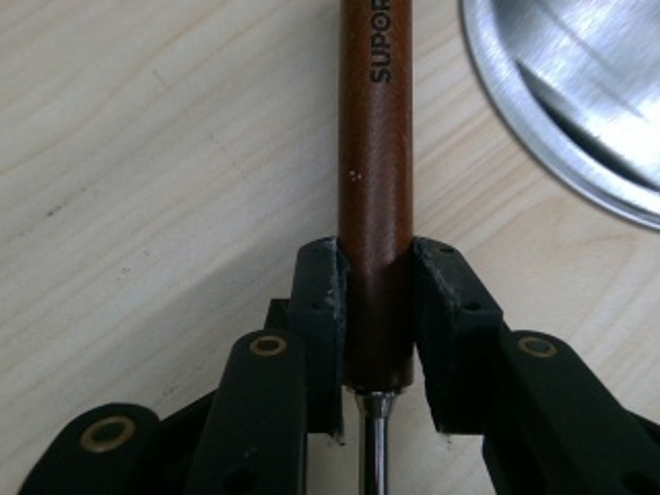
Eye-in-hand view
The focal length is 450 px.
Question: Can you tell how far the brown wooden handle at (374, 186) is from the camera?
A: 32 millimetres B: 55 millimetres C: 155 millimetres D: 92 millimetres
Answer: D: 92 millimetres

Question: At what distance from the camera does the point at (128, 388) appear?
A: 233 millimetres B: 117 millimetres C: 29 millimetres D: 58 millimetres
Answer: B: 117 millimetres

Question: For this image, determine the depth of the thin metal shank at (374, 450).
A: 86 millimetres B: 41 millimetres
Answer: A: 86 millimetres

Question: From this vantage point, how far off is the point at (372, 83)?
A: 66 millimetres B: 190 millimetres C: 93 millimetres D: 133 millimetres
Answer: C: 93 millimetres

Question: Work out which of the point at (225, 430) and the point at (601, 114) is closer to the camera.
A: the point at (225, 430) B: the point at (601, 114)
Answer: A: the point at (225, 430)

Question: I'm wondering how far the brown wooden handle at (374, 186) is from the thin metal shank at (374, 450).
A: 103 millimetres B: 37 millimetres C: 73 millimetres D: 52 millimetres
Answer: D: 52 millimetres

